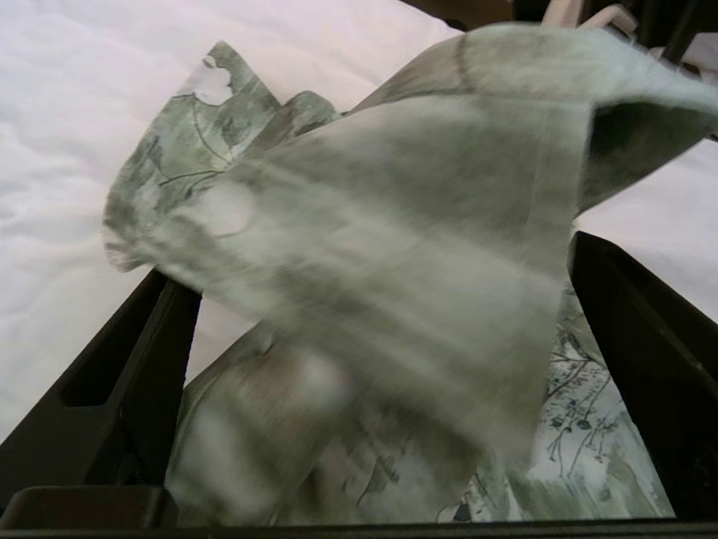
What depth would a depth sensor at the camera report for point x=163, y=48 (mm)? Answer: approx. 429 mm
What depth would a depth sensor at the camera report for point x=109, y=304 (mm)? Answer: approx. 342 mm
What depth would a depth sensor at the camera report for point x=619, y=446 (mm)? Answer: approx. 328 mm
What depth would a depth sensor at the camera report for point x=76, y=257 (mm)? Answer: approx. 350 mm
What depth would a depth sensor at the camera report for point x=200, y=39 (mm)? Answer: approx. 434 mm
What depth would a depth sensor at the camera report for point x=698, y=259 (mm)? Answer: approx. 382 mm
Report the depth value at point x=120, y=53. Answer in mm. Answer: approx. 425 mm
